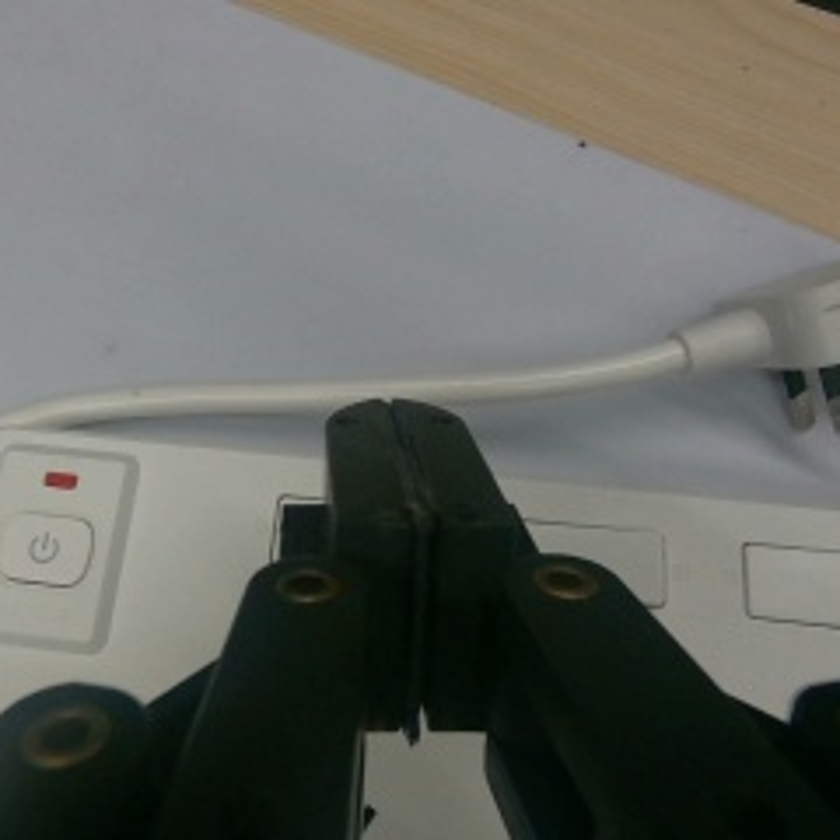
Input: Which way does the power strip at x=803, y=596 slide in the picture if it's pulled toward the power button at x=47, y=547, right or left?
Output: Left
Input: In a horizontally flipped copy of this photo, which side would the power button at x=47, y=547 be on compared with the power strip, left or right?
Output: Right
